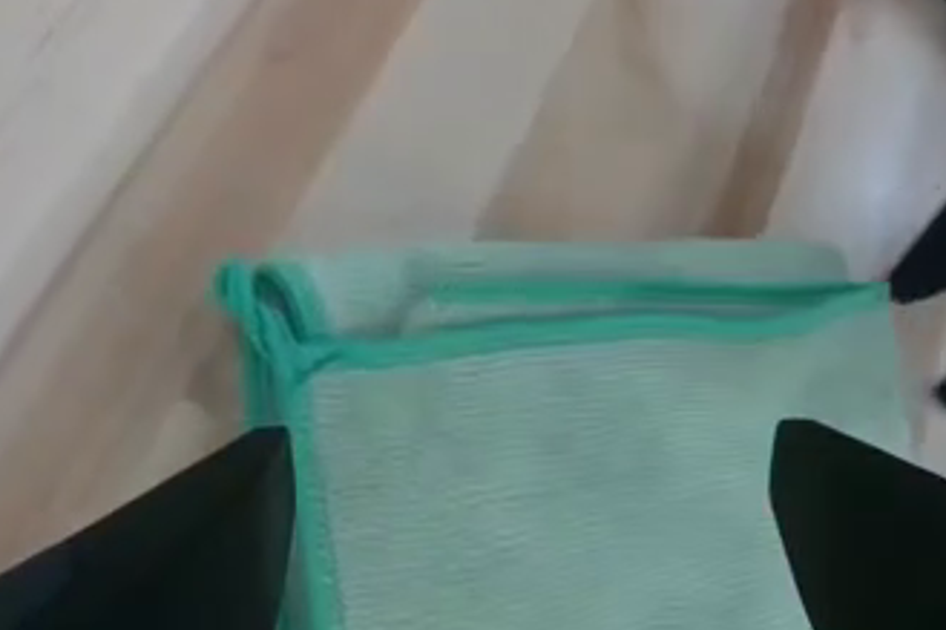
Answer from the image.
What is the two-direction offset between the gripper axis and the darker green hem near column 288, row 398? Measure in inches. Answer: Shift 1.8 inches left and 1.4 inches down.
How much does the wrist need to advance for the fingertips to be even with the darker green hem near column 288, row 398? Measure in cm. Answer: About 9.3 centimetres.
